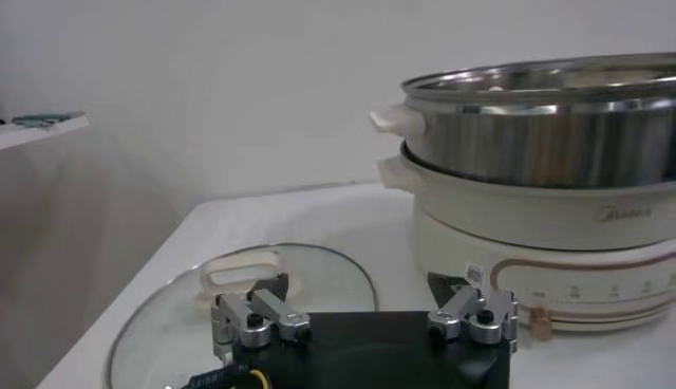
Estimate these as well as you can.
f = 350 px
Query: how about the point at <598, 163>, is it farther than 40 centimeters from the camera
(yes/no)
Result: No
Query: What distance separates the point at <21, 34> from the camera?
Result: 61.4 centimeters
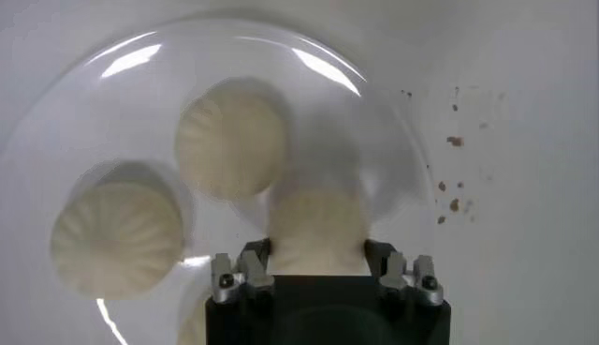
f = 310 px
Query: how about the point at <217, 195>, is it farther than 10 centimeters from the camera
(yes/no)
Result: Yes
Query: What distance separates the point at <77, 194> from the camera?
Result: 22.1 centimeters
